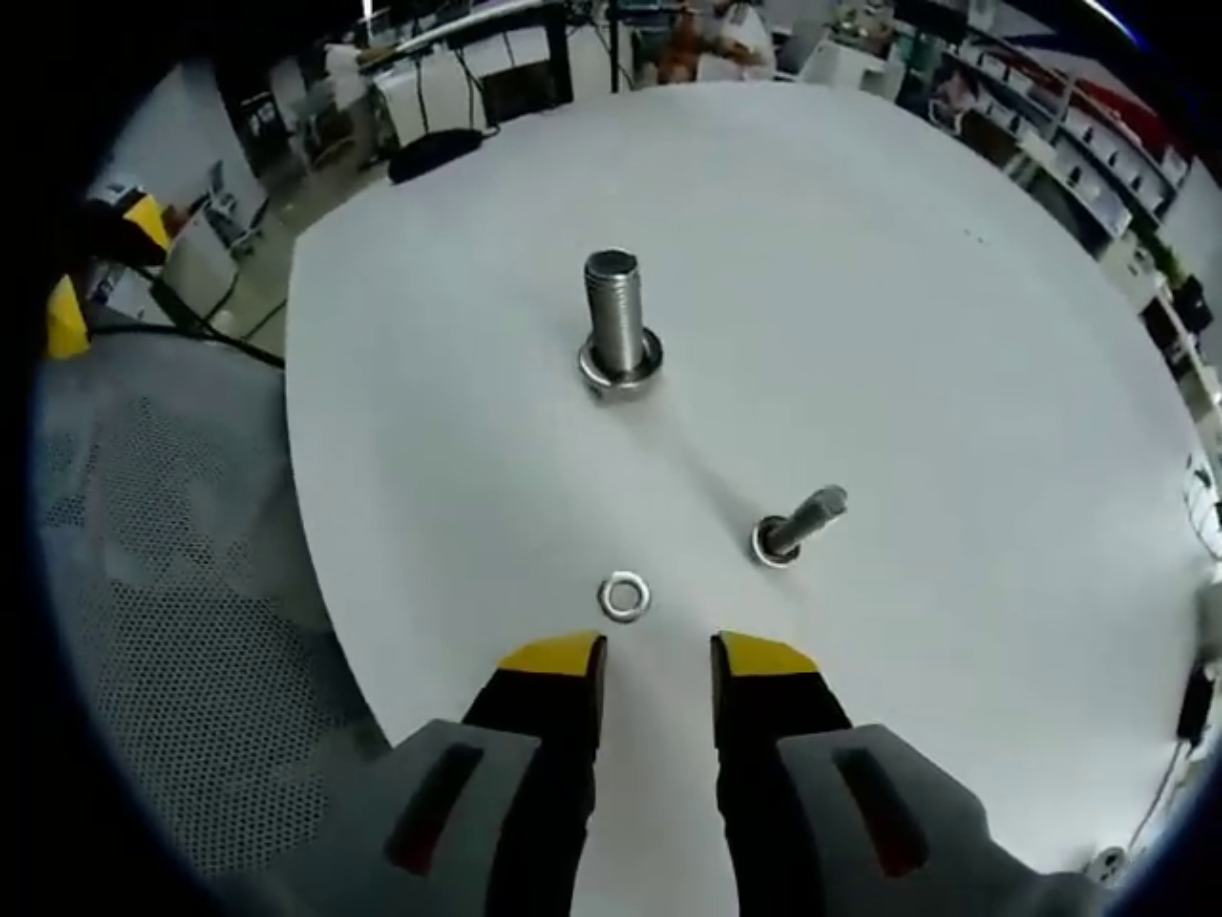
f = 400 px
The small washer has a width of 2.1 cm.
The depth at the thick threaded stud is 14.2 cm.
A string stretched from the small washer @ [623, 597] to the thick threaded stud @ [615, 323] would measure 10.2 cm.
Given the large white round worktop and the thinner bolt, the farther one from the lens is the large white round worktop.
